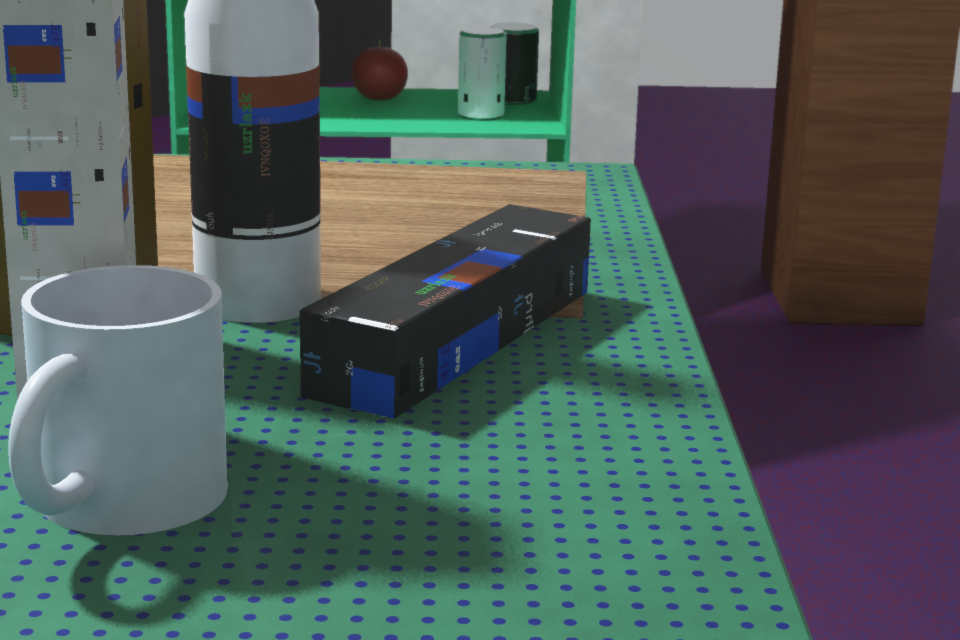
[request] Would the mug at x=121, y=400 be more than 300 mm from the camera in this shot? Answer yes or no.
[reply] Yes
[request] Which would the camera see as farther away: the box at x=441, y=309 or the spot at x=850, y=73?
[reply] The spot at x=850, y=73
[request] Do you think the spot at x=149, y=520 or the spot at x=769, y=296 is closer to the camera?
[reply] The spot at x=149, y=520
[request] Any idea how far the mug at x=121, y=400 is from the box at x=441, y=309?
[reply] 172 mm
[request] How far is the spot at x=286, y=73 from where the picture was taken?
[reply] 745 mm
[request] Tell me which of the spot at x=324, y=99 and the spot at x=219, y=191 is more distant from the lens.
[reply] The spot at x=324, y=99
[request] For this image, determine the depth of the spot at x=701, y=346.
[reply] 765 mm
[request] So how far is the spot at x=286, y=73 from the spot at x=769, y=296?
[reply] 2819 mm
